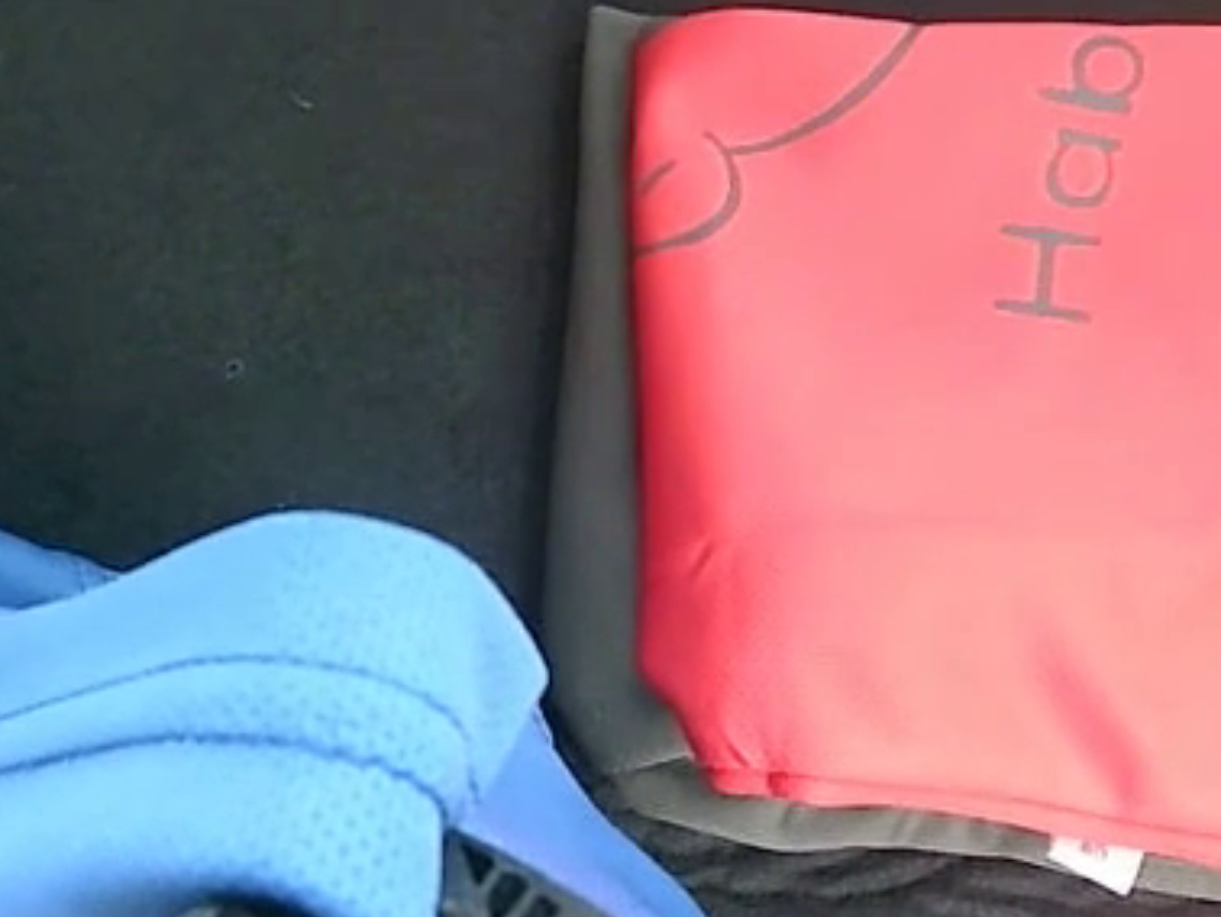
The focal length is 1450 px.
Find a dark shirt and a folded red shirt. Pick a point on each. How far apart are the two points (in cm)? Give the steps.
Dark shirt: pixel (595, 611), depth ≈ 24.8 cm
Folded red shirt: pixel (1067, 424), depth ≈ 23.5 cm
Gap across the image ≈ 8.1 cm
Depth gap = 24.8 - 23.5 = 1.3 cm
Distance = √(gap across the image² + depth gap²) = √(8.1² + 1.3²) = 8.2 cm
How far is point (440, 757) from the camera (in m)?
0.130
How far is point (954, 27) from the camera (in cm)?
24.6
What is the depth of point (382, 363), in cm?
26.8
